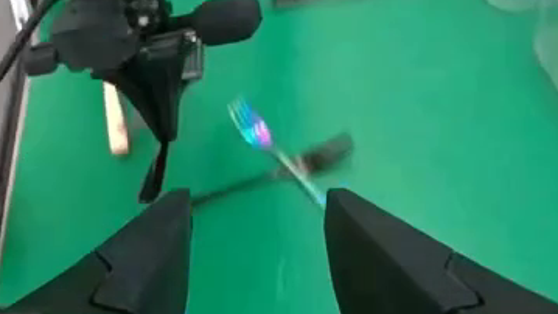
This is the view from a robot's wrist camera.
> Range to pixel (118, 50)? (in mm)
306 mm from the camera.
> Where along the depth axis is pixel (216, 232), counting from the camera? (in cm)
It's about 47.4 cm away.
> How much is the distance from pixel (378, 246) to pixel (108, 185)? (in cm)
The distance is about 47.1 cm.
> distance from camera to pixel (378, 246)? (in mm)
Somewhere near 81 mm.
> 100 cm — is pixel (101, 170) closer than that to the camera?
Yes
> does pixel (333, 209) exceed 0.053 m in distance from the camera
Yes
